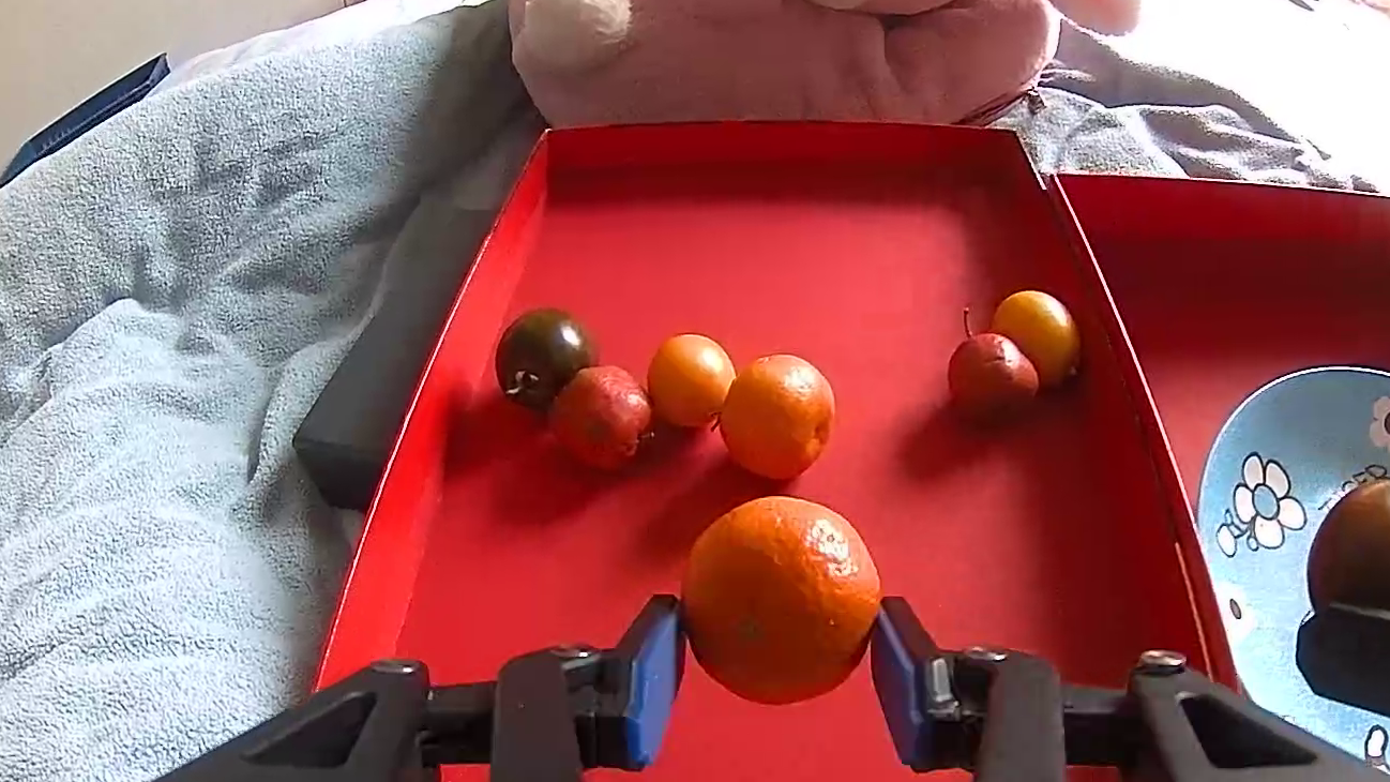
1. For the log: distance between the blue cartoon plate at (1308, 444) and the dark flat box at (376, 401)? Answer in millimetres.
385 mm
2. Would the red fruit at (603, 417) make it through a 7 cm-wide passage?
yep
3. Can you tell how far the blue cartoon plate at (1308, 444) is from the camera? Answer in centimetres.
28.1 cm
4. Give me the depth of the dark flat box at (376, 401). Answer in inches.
11.8 in
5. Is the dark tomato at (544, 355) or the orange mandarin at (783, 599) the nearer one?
the orange mandarin
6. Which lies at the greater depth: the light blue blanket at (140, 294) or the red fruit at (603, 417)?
the light blue blanket
